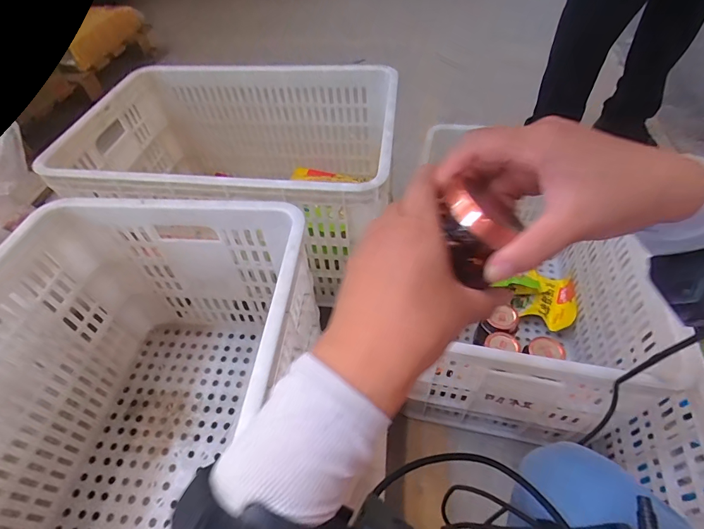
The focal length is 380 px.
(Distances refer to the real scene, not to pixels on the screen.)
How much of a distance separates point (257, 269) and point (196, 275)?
0.11m

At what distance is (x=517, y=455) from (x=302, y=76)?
0.83 m

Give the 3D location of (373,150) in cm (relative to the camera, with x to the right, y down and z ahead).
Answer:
(4.9, -26.4, 87.7)

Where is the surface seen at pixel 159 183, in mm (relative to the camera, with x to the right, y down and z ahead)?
(-279, -118, 549)

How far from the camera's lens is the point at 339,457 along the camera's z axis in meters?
0.15

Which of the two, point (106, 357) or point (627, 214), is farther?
point (106, 357)

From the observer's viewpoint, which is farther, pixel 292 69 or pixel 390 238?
pixel 292 69

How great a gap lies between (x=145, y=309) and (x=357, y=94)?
1.944ft

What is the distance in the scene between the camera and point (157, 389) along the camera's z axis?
640mm

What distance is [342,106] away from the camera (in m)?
0.81

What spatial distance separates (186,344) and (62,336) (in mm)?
197

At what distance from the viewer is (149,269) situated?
1.974ft

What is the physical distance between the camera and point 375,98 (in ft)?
2.56

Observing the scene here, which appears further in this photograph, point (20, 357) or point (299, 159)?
point (299, 159)

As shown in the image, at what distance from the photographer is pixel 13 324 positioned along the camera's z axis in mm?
463

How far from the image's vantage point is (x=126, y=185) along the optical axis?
56.3cm

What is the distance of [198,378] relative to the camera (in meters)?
0.65

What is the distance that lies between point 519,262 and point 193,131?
0.90 meters

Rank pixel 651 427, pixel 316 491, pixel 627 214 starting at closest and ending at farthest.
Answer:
pixel 316 491, pixel 627 214, pixel 651 427

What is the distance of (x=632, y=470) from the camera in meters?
0.56

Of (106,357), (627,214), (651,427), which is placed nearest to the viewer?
(627,214)

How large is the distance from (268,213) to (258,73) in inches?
17.86

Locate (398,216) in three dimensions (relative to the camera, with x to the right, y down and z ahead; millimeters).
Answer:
(27, -29, 224)
